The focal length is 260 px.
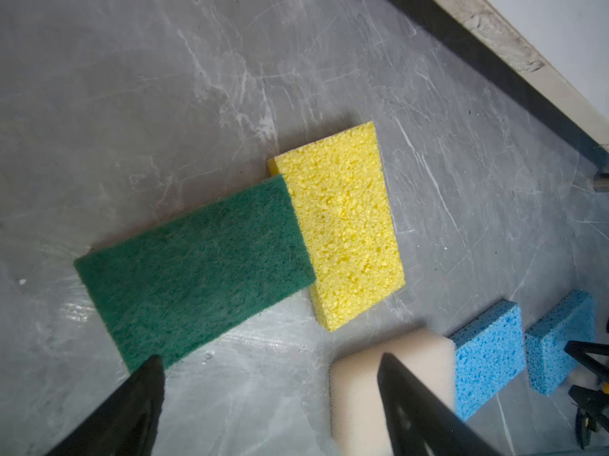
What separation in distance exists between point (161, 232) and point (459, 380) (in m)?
0.287

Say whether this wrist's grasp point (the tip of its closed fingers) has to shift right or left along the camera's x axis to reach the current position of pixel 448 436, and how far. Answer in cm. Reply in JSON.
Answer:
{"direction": "right", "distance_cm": 4.6}

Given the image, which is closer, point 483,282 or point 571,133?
point 483,282

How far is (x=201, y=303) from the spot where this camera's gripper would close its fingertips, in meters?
0.058

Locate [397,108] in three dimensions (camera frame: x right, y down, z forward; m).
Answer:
(0.072, -0.088, 0.211)

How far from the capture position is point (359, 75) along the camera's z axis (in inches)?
7.52

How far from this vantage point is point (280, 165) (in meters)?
0.153

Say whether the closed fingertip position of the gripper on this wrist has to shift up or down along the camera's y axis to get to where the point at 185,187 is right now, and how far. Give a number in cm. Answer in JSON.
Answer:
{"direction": "up", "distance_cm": 7.1}

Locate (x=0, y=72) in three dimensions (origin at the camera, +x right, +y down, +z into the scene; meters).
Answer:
(-0.137, -0.066, 0.098)

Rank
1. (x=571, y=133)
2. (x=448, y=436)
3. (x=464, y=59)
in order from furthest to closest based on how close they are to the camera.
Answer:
(x=571, y=133) > (x=464, y=59) > (x=448, y=436)

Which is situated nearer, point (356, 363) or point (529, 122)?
point (356, 363)

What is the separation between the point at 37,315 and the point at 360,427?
8.34 inches

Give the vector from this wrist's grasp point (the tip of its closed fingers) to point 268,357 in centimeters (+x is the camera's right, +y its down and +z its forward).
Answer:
(-1.4, 3.5, 8.2)

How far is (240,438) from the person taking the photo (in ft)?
0.568

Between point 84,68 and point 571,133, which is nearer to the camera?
point 84,68

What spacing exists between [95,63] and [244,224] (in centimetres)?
10.7

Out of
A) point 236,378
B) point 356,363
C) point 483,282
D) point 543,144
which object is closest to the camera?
point 236,378

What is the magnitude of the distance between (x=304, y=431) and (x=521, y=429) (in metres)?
0.325

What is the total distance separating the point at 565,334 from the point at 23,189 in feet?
1.726

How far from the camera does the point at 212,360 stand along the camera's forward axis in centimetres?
15.8

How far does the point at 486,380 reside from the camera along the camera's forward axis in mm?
282

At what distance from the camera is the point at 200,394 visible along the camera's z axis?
0.156m

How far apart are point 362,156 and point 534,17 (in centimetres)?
12.5

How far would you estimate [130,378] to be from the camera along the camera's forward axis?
0.241 ft

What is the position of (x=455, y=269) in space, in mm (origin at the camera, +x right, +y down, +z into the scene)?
(141, 37, 264)

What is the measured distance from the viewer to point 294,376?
7.44 inches

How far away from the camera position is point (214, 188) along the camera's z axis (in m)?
0.149
